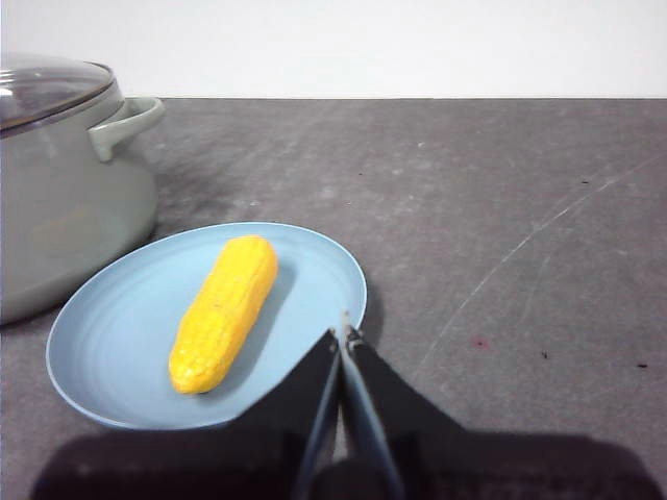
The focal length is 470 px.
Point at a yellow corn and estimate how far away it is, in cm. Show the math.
Location: (221, 317)
Endpoints: (194, 300), (249, 330)
Size in the image = √((249 - 194)² + (330 - 300)²) = 63 px
Actual size ≈ 3.8 cm
Distance = focal length × actual size / size in the image = 470 × 3.8 / 63 = 28.3 cm
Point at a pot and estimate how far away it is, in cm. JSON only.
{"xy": [79, 195], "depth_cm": 31.8}
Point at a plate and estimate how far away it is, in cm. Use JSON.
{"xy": [112, 335], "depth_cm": 31.0}
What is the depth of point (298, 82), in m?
0.777
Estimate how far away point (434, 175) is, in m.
0.502
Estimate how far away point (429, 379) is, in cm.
27.2
